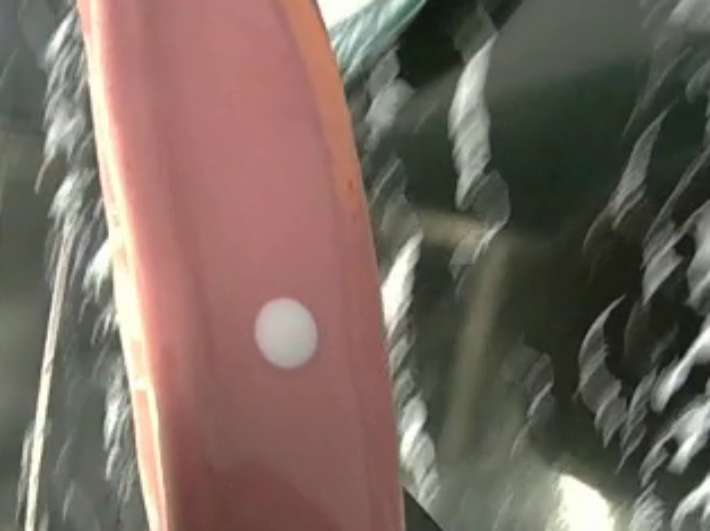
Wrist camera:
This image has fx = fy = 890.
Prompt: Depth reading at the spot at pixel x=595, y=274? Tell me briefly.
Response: Looks like 295 millimeters.

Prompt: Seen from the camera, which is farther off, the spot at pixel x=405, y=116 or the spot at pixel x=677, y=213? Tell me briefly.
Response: The spot at pixel x=405, y=116.

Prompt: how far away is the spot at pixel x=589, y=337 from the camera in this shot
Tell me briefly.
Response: 294 millimeters or so.

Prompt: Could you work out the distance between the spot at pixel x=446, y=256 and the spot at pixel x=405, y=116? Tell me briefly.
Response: approx 57 millimeters

